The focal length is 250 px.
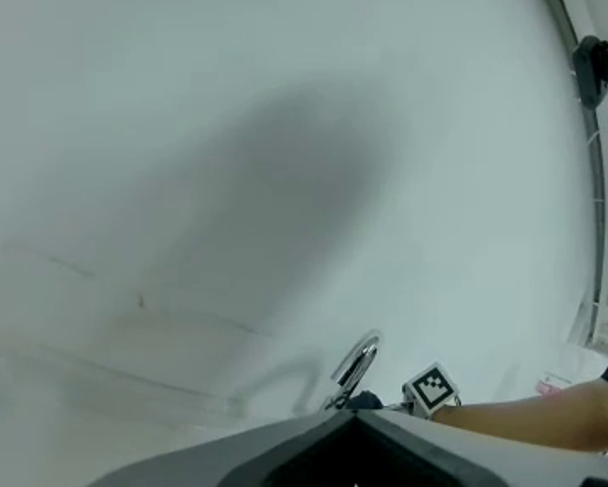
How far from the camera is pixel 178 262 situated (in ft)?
1.102

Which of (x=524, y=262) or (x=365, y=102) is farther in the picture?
(x=524, y=262)

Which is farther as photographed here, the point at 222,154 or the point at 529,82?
the point at 529,82

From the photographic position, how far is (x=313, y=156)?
1.277 ft

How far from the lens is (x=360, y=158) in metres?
0.421

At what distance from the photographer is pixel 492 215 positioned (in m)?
0.602

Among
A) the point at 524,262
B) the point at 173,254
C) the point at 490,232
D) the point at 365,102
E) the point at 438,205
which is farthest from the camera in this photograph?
the point at 524,262

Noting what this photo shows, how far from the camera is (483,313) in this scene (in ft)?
2.138

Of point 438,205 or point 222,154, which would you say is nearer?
point 222,154

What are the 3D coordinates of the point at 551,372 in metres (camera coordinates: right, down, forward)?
(1.031, 0.518, 0.671)

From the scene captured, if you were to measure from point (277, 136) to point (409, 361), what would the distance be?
55.2cm

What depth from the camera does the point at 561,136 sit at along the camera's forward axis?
831 mm

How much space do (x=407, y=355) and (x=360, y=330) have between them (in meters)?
0.181

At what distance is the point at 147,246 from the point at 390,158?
1.340ft

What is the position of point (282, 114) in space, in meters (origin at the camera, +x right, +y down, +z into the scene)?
(-0.034, -0.186, 0.363)

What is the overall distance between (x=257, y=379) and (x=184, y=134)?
1.253ft

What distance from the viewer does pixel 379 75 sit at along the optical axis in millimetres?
412

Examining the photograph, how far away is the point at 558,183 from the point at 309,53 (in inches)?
49.07

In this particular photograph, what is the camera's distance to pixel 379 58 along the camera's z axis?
407 millimetres

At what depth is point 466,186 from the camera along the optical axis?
541mm

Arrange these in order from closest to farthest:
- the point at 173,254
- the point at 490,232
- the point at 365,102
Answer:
1. the point at 173,254
2. the point at 365,102
3. the point at 490,232

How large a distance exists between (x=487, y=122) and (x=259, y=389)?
0.826 m

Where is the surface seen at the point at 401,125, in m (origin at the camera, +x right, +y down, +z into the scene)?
(0.173, -0.226, 0.444)
